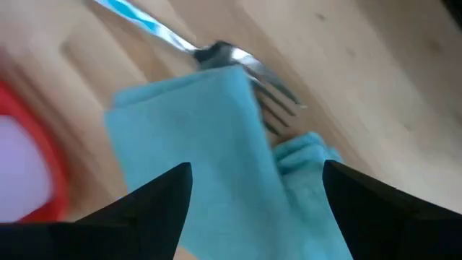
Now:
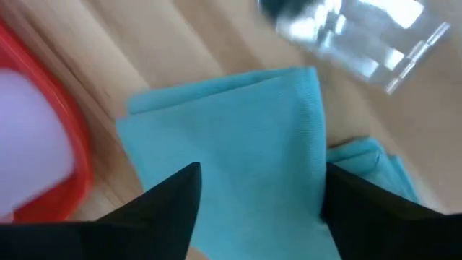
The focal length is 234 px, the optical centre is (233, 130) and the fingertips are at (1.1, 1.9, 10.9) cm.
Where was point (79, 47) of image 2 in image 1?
[63, 96]
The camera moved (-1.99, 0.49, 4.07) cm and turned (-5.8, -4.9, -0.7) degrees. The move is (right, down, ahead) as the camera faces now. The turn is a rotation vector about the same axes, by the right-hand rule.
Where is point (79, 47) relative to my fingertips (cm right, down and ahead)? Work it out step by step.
Same point in image 1: (63, 96)
Lens distortion: small
With the camera's turn undone = (63, 96) rotated by (5.8, 4.9, 0.7) degrees = (89, 72)
Parallax in y = 72 - 47 = 25 px
Pixels from centre = 72 - 130 = -58 px
Depth = (focal length * move down - pixels from centre * move ahead) / parallax = (234 * 0.49 - (-58) * 4.07) / 25 = (114.66 - (-236.06)) / 25 = 350.72 / 25 = 14.0 cm
Right of the camera = (x - centre x) * depth / focal length = (79 - 233) * 14.0 / 234 = -9.2 cm
Down from the camera = (y - centre y) * depth / focal length = (47 - 130) * 14.0 / 234 = -5.0 cm
From the fingertips = (right, down, depth) - fingertips = (-9.2, -5.0, 14.0) - (1.1, 1.9, 10.9) = (-10.3, -6.9, 3.1) cm
Between the fingers? no
